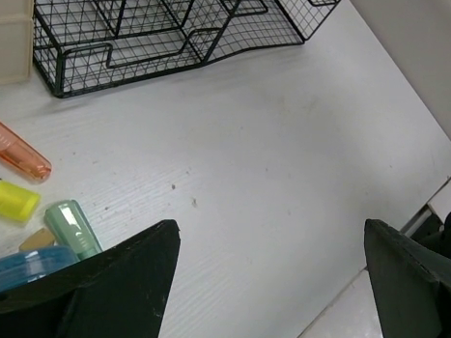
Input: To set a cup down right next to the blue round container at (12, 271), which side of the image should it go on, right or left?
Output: left
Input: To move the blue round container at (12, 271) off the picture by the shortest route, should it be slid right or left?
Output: left
